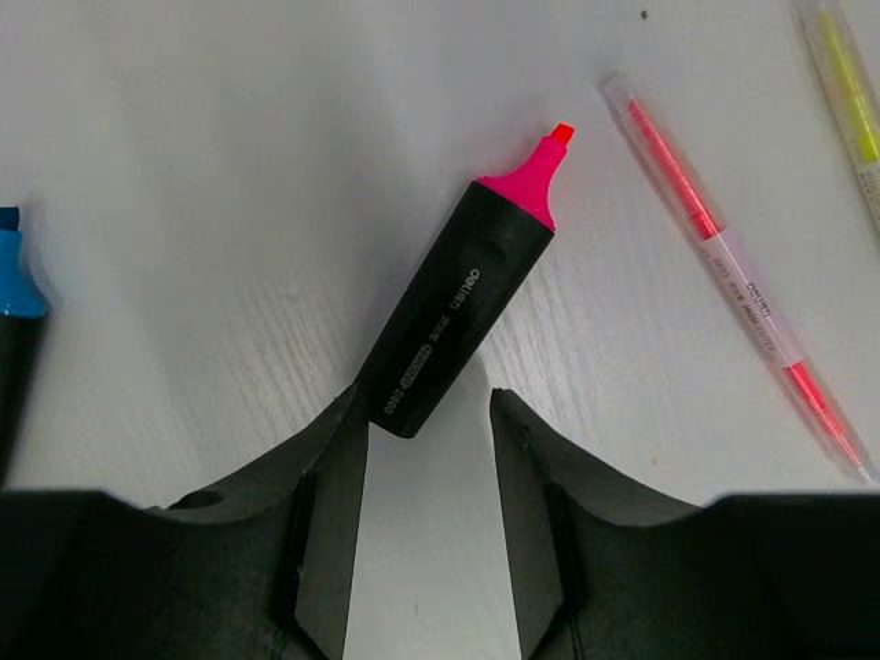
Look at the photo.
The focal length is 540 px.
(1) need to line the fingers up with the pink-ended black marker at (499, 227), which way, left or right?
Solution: Right.
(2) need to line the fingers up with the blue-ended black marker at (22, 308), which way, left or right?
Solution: Left.
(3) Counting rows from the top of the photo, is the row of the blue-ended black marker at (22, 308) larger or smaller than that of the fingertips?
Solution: Smaller.
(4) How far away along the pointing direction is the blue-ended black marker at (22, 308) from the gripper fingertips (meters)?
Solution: 0.015 meters.
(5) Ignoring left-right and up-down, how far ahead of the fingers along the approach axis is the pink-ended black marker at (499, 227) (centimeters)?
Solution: 3.2 centimeters.
